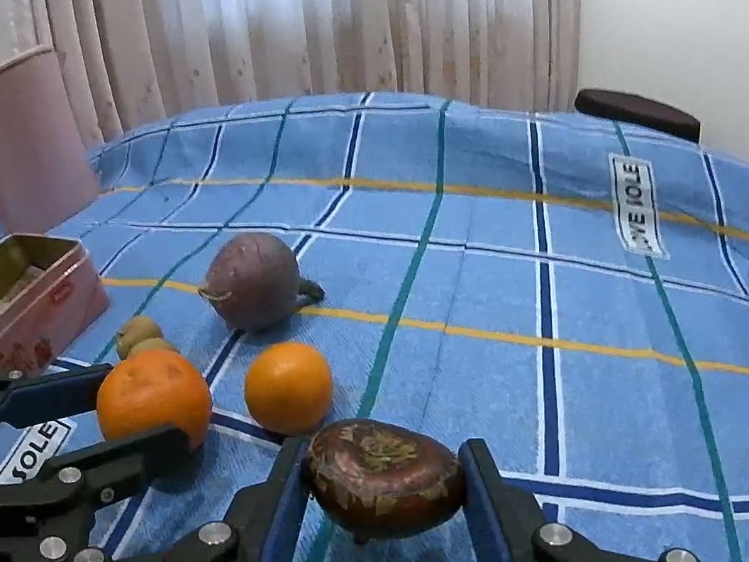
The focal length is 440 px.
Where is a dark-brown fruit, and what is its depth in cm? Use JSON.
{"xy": [377, 477], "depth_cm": 10.0}
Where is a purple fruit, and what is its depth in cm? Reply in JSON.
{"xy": [255, 286], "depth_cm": 19.4}
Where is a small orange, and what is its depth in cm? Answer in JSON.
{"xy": [287, 379], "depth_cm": 15.9}
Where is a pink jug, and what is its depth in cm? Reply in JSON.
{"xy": [47, 155], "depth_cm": 34.9}
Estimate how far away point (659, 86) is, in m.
1.67
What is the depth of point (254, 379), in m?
0.16
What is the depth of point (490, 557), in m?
0.08
